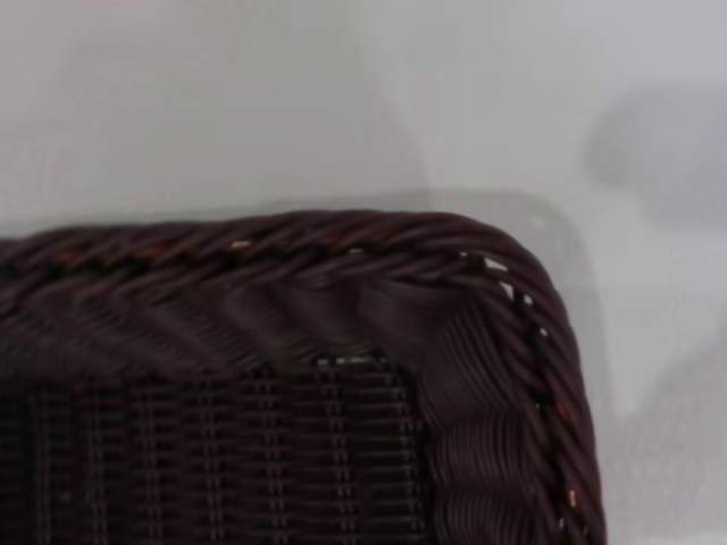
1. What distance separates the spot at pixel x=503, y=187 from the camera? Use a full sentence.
The range from the camera to the spot at pixel x=503, y=187 is 30.7 cm.
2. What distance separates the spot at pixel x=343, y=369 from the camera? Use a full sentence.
The range from the camera to the spot at pixel x=343, y=369 is 30.5 cm.
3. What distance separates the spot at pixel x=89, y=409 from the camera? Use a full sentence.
The range from the camera to the spot at pixel x=89, y=409 is 30.9 cm.
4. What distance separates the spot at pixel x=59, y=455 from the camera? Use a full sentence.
The range from the camera to the spot at pixel x=59, y=455 is 30.7 cm.
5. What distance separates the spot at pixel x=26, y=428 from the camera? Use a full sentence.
The range from the camera to the spot at pixel x=26, y=428 is 30.9 cm.
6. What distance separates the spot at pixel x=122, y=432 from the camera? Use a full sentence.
The range from the camera to the spot at pixel x=122, y=432 is 30.7 cm.
